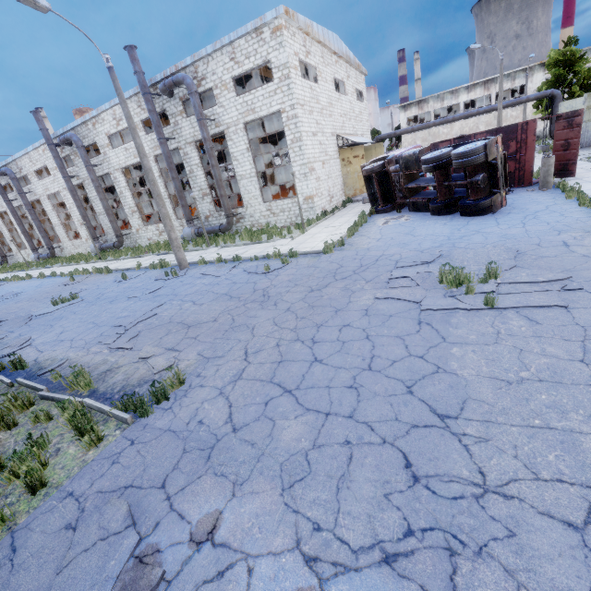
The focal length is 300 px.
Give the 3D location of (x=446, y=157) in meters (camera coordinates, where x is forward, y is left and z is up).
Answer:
(12.34, -6.30, 5.76)

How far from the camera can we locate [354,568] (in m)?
2.47

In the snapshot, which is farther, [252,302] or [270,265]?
[270,265]

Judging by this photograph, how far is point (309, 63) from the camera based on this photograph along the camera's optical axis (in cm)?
1909

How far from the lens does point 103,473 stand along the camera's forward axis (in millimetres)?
3977

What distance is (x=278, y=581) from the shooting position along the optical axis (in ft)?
8.21

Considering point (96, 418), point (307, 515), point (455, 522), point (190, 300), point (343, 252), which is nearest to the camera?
point (455, 522)

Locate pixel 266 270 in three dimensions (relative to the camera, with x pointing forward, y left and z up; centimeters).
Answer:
(1123, 111, 97)

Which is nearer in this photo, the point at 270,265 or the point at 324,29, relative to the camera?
the point at 270,265

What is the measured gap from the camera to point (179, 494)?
3445 millimetres

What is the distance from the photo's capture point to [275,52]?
16734 millimetres

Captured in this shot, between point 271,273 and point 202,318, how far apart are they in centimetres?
341

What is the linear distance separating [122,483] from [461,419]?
430 cm

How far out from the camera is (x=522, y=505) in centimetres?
262

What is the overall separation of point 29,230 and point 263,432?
163 feet

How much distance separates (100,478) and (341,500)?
3.19 m

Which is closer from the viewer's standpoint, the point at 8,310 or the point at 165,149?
the point at 8,310

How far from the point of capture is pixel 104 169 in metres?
26.6

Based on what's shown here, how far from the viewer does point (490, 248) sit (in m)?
8.23

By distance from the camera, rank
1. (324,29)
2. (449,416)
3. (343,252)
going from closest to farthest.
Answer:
(449,416) → (343,252) → (324,29)

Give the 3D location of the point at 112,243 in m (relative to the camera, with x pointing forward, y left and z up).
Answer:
(28.92, 17.94, 5.11)

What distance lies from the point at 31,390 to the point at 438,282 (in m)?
9.66

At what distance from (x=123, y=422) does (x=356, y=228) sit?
12.2m
